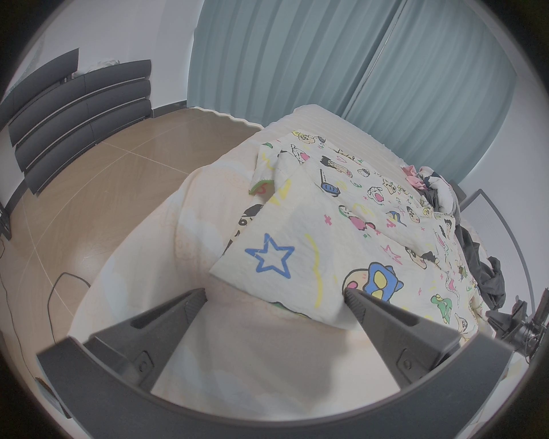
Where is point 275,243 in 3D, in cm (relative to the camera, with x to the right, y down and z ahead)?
(0.1, 1.4, 8.9)

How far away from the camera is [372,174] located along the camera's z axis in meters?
0.26

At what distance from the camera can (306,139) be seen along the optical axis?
0.27 meters

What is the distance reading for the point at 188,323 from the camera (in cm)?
6.4

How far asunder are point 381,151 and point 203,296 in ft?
2.97

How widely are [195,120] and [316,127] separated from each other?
1.34 metres

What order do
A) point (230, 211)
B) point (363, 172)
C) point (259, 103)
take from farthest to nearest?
point (259, 103) > point (363, 172) > point (230, 211)

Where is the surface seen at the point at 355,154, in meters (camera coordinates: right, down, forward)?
(0.217, -0.173, 0.347)

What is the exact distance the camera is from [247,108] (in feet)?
4.28

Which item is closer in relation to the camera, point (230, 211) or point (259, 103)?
point (230, 211)

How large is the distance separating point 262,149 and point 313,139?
0.16m

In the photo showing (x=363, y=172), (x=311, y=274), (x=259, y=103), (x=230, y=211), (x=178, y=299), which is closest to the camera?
(x=178, y=299)

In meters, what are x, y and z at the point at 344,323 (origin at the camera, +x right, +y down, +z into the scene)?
(0.045, 0.066, 0.077)

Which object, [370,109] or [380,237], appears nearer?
[380,237]

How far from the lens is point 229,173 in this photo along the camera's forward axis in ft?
0.46

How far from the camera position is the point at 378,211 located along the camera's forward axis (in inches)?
6.97

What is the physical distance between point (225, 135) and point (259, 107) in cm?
53.8

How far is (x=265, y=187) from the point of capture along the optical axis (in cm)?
13.2

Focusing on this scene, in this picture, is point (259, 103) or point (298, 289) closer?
point (298, 289)

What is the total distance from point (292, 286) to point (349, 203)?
0.416 feet

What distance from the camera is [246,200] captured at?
0.400ft

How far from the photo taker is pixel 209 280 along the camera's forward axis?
0.08m

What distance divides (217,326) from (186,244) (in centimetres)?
5.3
